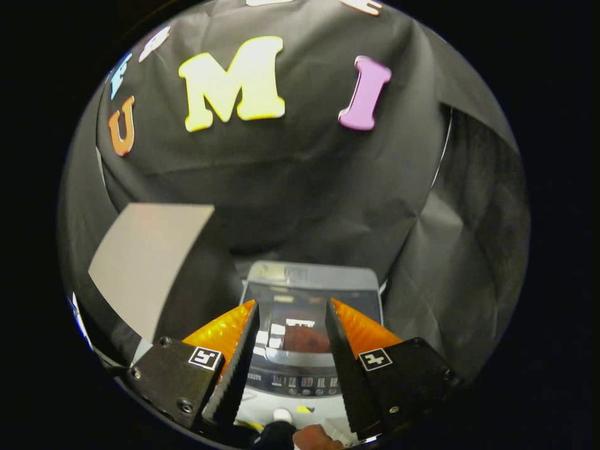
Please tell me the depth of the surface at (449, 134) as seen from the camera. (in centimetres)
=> 38.2 centimetres
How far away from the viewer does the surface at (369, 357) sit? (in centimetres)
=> 6.6 centimetres
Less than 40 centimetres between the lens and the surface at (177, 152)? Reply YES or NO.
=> NO
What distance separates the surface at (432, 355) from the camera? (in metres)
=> 0.056 metres
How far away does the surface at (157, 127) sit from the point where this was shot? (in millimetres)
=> 433 millimetres
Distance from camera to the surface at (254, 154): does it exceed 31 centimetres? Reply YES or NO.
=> YES
